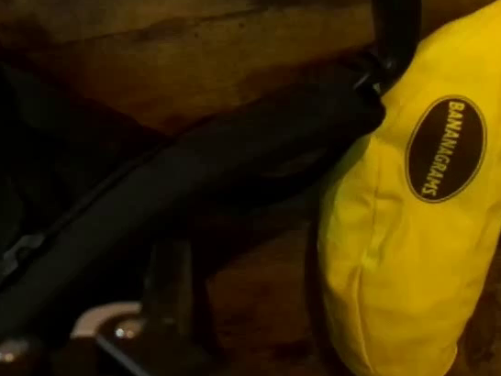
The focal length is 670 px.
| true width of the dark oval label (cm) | 3.4 |
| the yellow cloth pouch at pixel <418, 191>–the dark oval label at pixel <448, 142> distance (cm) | 2.5 |
